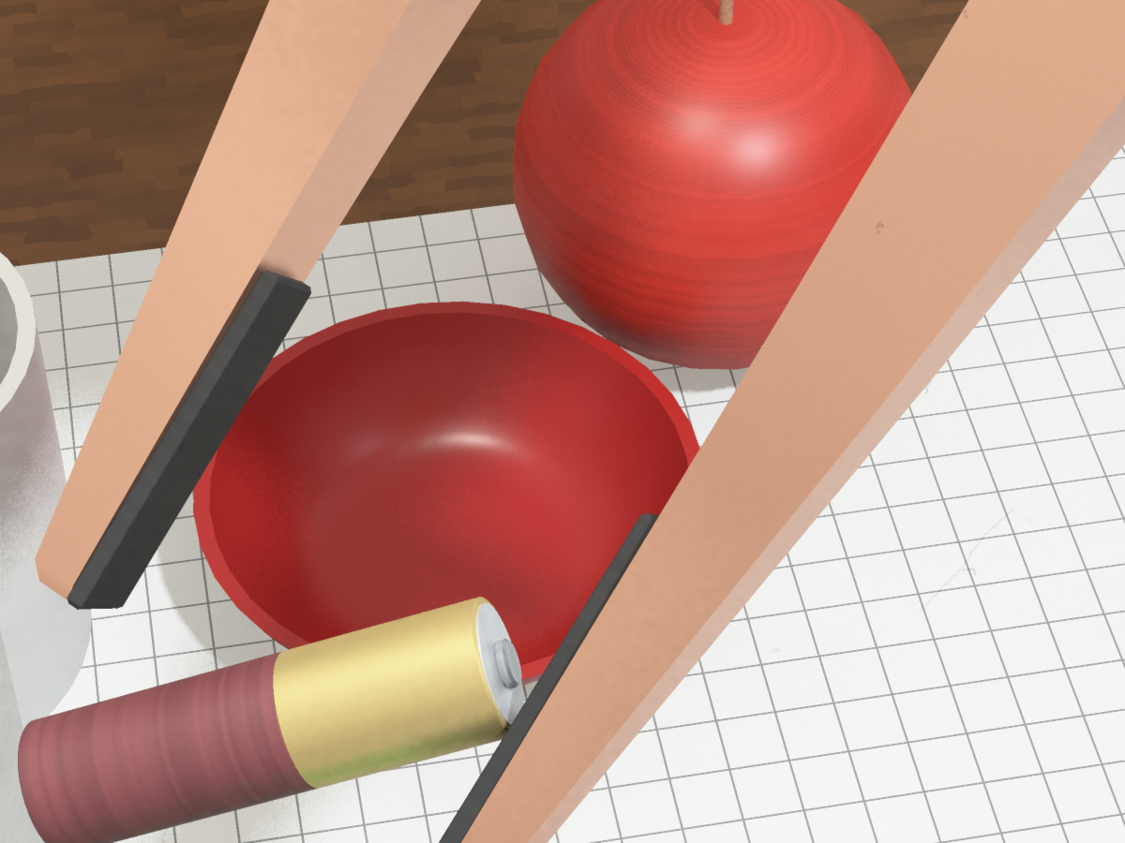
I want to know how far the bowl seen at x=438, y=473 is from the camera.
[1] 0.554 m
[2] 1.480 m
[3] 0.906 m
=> 1
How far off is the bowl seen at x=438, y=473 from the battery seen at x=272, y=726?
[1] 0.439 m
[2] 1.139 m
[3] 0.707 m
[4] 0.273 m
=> 4
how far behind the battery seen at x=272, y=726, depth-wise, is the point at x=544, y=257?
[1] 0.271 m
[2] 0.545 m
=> 1
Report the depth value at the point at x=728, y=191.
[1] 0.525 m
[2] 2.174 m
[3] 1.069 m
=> 1
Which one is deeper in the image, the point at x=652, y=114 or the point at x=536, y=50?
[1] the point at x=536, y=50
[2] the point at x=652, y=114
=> 1
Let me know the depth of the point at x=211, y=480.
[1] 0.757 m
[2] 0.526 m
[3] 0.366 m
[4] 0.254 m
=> 2
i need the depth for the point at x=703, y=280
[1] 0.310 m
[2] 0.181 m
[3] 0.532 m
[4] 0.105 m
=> 3
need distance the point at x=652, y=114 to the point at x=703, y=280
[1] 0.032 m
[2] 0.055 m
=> 1
